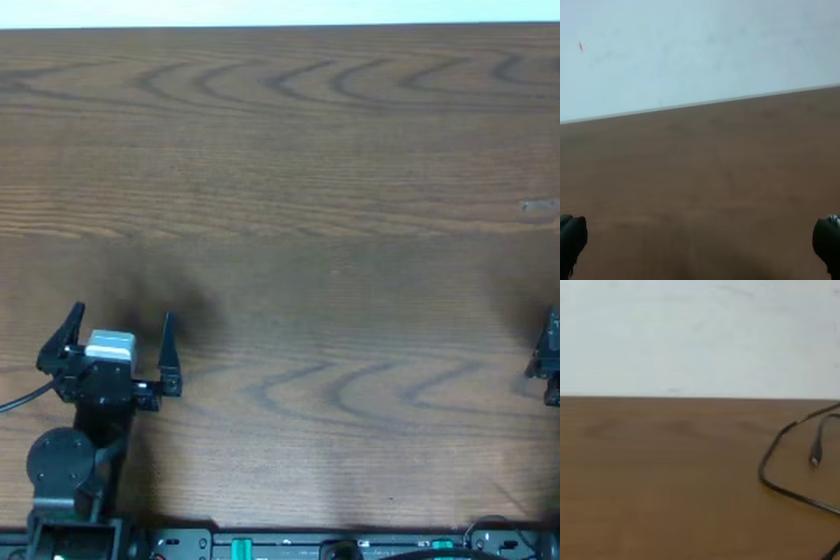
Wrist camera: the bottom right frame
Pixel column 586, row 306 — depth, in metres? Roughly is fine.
0.58 metres from the camera.
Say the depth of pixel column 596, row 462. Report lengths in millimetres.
482 millimetres or so.
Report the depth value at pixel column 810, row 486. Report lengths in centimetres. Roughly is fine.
It's roughly 48 centimetres from the lens.
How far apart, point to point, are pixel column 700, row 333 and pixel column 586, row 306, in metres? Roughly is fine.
I get 0.13 metres.
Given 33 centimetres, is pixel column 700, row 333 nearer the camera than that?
No
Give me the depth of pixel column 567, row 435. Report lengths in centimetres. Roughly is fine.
53 centimetres from the camera.
